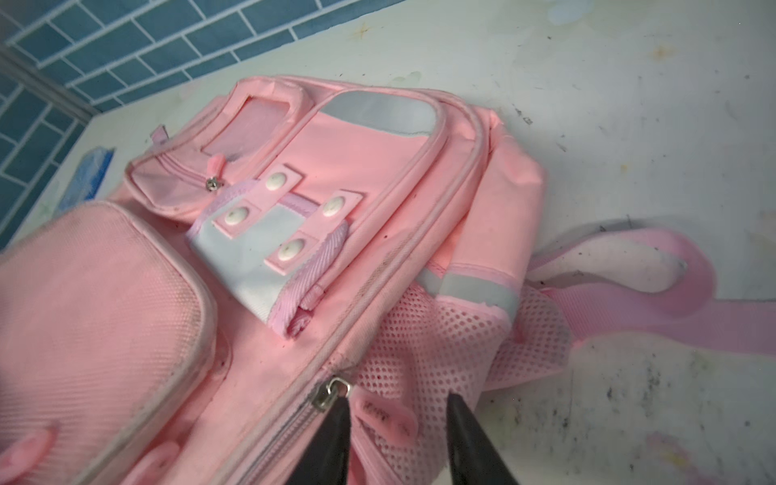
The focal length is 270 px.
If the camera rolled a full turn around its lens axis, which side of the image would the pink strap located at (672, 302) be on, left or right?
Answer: right
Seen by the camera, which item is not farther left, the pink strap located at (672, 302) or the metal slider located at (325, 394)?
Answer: the pink strap
